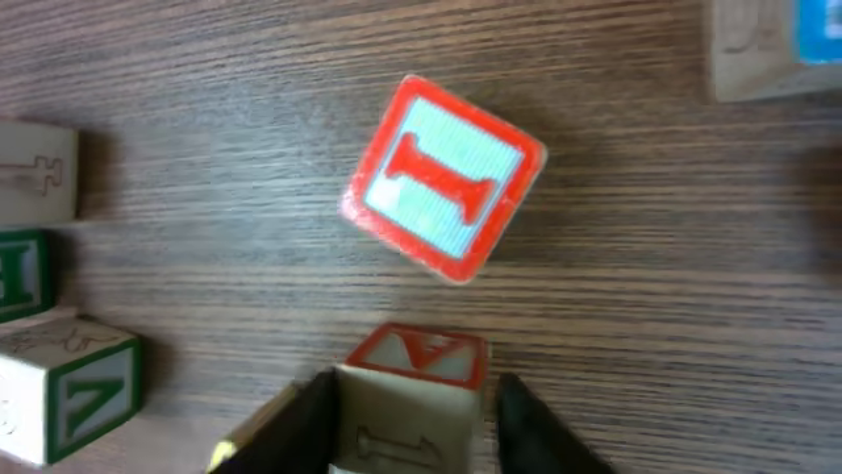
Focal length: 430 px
gripper opening for the red-framed cube at (451, 165) (inches) = 1.2
camera-to-airplane cube at (413, 370) distance (inches) = 3.4
the red-framed cube at (451, 165) distance from viewpoint (inches) = 3.1
Euclidean distance the airplane cube at (413, 370) to the red-framed cube at (451, 165) (inches) = 1.6
